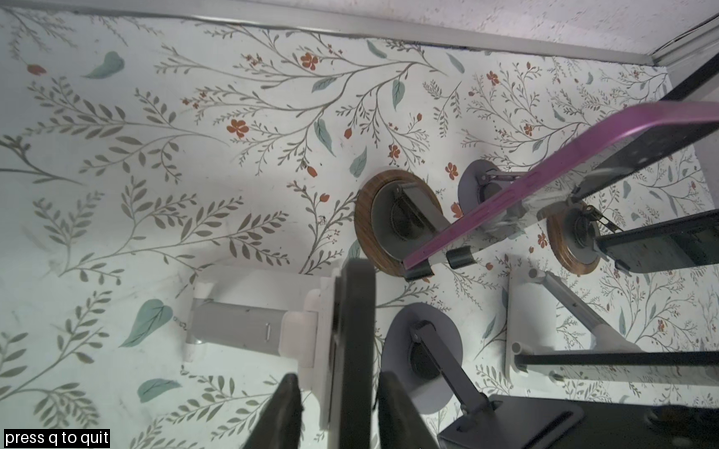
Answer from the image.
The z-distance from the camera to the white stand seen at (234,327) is one hundred fifty millimetres.
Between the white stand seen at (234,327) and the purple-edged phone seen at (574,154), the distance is one hundred sixty-eight millimetres.
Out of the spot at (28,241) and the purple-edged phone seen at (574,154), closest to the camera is the purple-edged phone seen at (574,154).
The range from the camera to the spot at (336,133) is two hundred fifty-four millimetres.
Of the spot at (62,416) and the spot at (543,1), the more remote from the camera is the spot at (543,1).
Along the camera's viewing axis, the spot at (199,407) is one hundred seventy-five millimetres out.
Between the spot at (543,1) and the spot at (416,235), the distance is three hundred seventy-two millimetres.
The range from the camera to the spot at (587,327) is two hundred fifty-one millimetres.
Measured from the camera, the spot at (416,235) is two hundred fifty-seven millimetres away.
